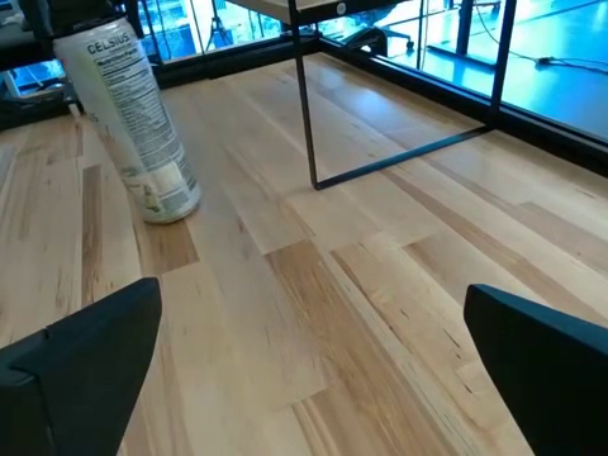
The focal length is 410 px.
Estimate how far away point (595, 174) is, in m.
0.331
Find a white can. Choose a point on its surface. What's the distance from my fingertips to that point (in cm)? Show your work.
Where the fingertips would meet: pixel (322, 298), depth ≈ 10.9 cm
White can: pixel (103, 56), depth ≈ 27.9 cm
Forward = object depth - fingertip depth = 27.9 - 10.9 = 17.0 cm
Right of the fingertips ≈ -13.3 cm
Down from the fingertips ≈ -13.6 cm
Total distance = sqrt(forward^2 + right^2 + down^2) = sqrt(17.0^2 + (-13.3)^2 + (-13.6)^2) = 25.5 cm
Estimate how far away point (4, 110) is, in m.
0.612
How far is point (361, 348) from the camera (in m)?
0.231
